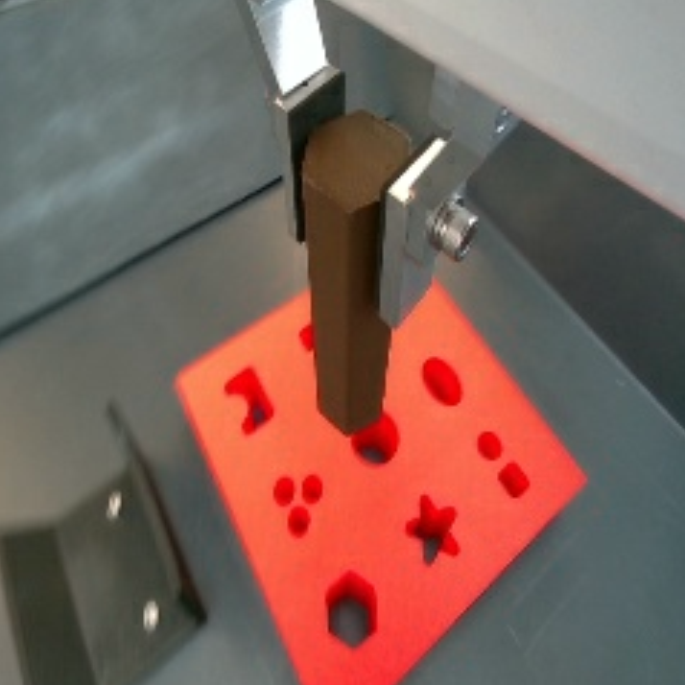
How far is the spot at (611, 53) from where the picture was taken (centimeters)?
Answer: 6.1
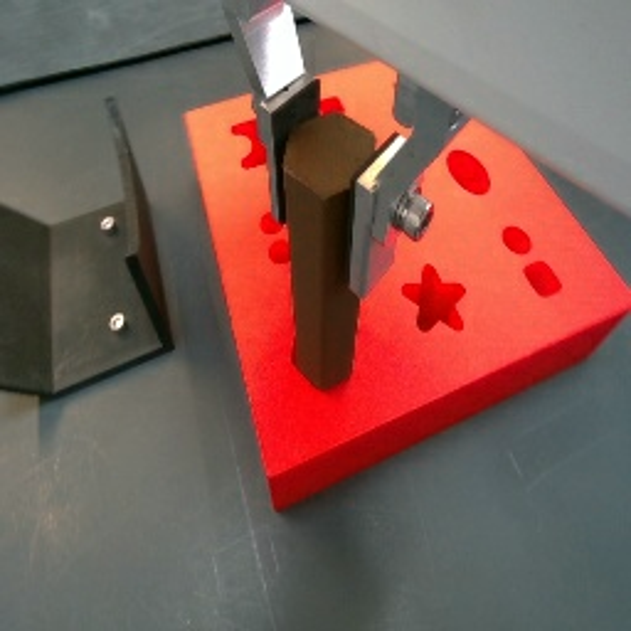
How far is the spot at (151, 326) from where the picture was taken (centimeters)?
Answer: 26.4
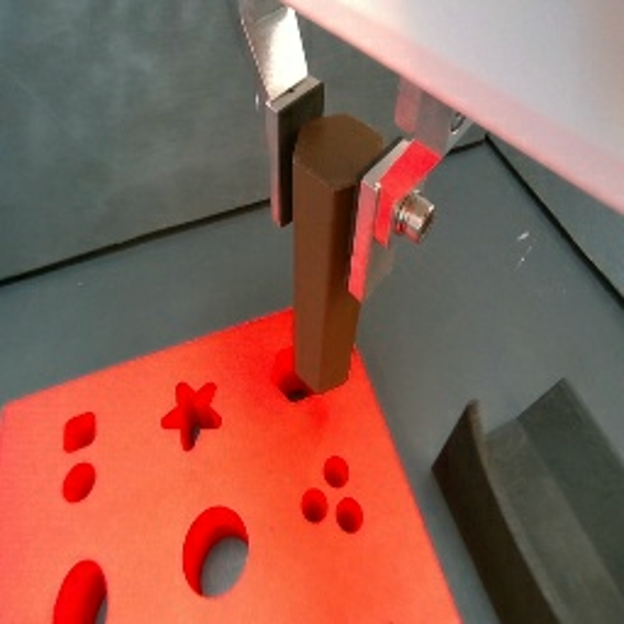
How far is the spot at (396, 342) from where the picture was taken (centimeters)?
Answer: 33.0
